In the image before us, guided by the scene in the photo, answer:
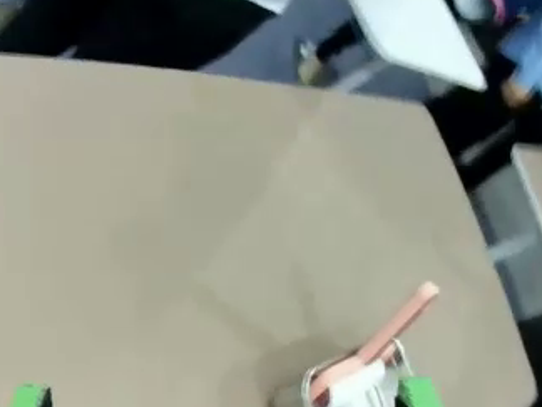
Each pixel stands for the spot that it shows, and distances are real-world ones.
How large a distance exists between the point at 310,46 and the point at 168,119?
2282 millimetres

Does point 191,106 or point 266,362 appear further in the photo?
point 191,106

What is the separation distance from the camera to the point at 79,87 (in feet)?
1.82

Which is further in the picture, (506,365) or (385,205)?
(506,365)

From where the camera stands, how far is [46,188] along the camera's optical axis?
48.7 centimetres

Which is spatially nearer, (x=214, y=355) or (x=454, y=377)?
(x=214, y=355)

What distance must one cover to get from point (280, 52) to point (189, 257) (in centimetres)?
214.1

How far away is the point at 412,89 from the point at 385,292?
2849 millimetres

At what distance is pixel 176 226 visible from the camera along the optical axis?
0.57 meters

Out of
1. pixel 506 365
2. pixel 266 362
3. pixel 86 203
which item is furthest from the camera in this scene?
pixel 506 365

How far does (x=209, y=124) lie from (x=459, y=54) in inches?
43.54

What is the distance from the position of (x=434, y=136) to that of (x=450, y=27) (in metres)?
0.65

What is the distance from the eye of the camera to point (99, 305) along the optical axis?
47.8 cm

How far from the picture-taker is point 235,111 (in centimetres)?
71.3

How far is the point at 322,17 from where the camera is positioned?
9.901 feet

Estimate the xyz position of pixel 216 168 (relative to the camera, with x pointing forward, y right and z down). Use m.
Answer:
(0.648, -0.058, -0.038)

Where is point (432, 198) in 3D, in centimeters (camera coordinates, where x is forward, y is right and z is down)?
(100.6, 27.4, -1.0)

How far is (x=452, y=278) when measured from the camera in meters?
0.94

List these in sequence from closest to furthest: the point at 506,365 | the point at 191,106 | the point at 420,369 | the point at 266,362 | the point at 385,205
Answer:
the point at 266,362
the point at 191,106
the point at 420,369
the point at 385,205
the point at 506,365

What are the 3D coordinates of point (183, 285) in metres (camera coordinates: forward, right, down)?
(0.550, -0.080, 0.075)

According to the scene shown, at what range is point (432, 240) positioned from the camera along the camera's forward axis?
0.94 meters

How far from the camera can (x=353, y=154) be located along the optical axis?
0.87m

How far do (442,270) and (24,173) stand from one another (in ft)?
2.19
